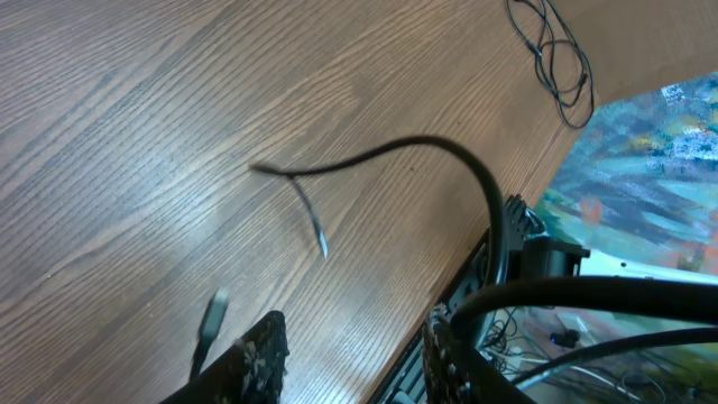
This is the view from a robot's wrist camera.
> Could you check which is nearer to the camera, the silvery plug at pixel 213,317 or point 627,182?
That's the silvery plug at pixel 213,317.
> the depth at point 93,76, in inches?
Around 14.4 inches.
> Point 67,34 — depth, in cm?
It's about 36.0 centimeters away.
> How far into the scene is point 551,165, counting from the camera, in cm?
Close to 72.2 centimeters.
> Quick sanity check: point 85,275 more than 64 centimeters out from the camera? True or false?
false
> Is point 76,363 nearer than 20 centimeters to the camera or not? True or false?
false
